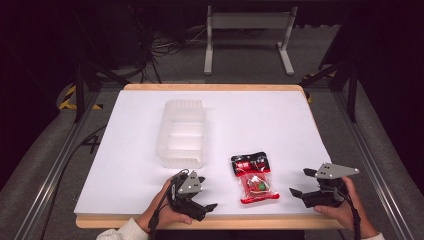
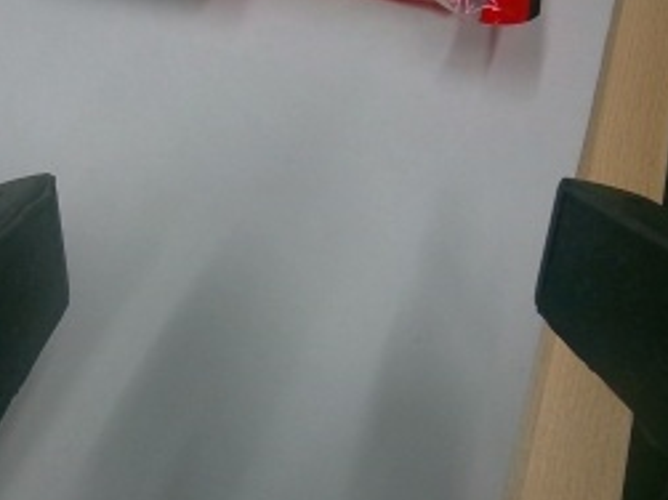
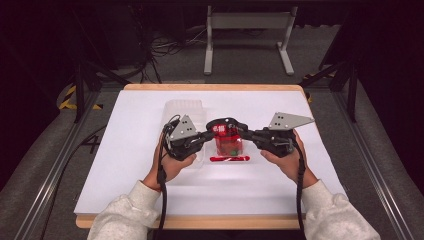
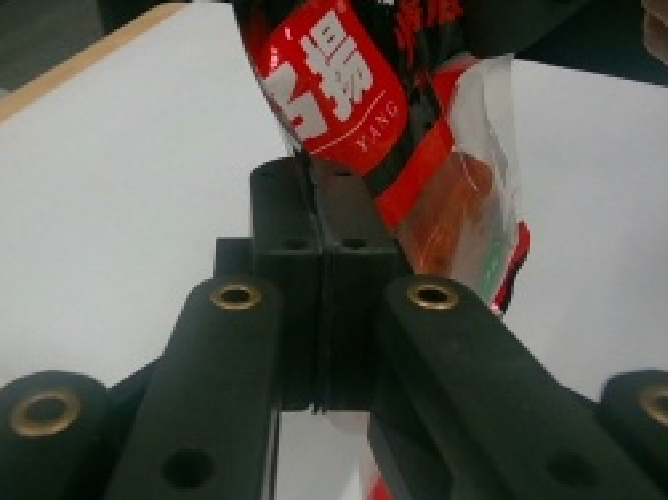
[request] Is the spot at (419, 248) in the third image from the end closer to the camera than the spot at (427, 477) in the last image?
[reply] Nope
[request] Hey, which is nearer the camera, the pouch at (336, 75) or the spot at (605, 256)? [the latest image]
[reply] The pouch at (336, 75)
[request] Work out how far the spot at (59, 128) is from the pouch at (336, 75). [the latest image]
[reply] 0.374 m
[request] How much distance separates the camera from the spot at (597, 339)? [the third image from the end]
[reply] 0.086 m
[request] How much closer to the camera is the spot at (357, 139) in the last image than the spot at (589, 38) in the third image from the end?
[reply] 0.074 m
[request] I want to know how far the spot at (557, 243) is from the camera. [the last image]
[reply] 0.342 m
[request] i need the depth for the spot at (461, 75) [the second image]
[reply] 0.168 m
